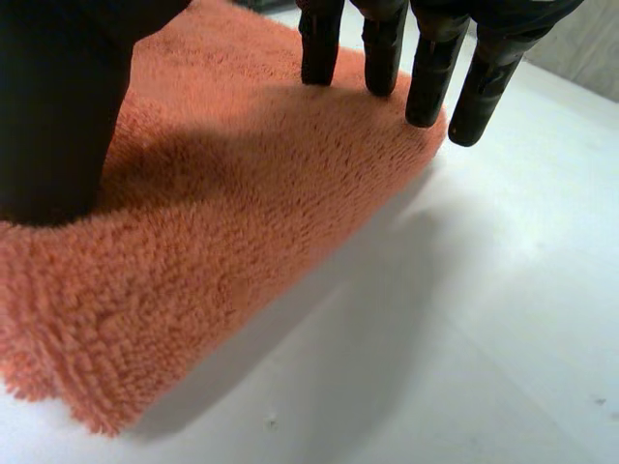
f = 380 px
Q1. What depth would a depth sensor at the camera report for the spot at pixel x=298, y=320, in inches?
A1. 5.7

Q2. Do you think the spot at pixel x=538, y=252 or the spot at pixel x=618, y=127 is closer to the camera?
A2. spot at pixel x=538, y=252

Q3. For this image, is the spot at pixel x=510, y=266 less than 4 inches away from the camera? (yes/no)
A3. no

